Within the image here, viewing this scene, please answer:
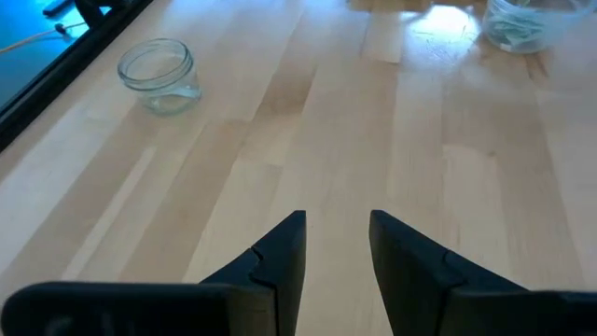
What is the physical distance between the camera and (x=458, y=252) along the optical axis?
0.231m

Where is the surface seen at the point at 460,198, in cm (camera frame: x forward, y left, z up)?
(25.7, -13.6, -2.3)

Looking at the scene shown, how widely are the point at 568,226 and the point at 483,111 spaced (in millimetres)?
132

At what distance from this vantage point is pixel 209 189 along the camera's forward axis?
0.894 ft

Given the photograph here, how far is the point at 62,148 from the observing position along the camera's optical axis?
306 mm

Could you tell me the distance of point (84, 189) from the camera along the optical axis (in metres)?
0.276

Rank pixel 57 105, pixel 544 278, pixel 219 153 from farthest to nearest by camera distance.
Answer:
1. pixel 57 105
2. pixel 219 153
3. pixel 544 278

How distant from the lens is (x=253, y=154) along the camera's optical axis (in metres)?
0.293

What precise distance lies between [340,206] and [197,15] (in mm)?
373

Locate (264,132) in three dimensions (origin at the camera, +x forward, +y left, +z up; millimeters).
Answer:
(309, 38, 40)

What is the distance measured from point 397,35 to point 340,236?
11.65 inches

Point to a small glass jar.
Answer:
(159, 76)

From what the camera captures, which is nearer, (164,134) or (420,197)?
(420,197)

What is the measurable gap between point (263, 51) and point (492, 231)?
0.322m

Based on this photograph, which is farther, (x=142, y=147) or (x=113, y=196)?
(x=142, y=147)

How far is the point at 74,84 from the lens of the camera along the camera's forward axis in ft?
1.196

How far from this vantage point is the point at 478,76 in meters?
0.344

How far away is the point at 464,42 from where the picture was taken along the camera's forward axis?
382 millimetres
